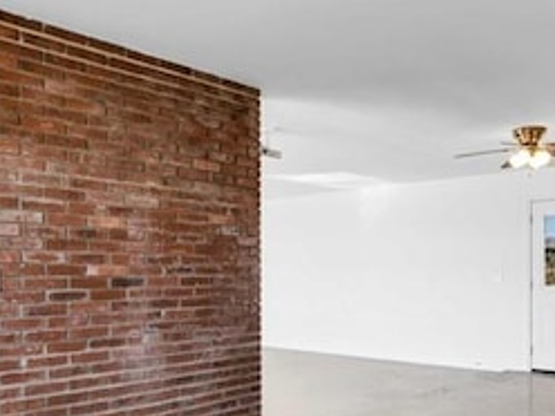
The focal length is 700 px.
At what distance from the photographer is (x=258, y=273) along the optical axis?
5.01m

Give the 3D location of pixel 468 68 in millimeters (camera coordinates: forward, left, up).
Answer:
(4334, -1201, 864)

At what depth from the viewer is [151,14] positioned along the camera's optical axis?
379cm

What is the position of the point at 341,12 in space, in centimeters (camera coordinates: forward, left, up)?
(359, -34, 96)

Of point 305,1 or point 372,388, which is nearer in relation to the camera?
point 305,1

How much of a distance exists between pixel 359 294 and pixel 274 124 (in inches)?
175

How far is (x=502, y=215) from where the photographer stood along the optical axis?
27.1 feet

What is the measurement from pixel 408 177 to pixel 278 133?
2.94 metres

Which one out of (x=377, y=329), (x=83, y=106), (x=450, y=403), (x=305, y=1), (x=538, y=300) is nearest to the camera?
(x=305, y=1)

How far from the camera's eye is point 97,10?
148 inches

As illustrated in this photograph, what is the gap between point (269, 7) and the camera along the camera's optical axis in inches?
141

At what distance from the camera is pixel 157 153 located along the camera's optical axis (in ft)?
14.6

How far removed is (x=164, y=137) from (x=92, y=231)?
776 mm

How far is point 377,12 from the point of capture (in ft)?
11.7

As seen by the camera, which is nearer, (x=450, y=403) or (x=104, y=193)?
(x=104, y=193)

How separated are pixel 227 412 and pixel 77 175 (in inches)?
70.7

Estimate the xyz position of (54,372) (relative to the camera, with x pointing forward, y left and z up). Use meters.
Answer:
(3.82, 1.15, -0.88)

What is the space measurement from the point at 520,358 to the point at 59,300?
5.90 metres

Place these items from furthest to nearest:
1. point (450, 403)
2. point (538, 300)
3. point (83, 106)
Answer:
point (538, 300), point (450, 403), point (83, 106)

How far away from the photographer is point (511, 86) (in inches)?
184

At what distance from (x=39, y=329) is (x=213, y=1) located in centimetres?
187

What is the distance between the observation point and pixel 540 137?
18.5 ft

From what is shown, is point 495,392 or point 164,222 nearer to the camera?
point 164,222
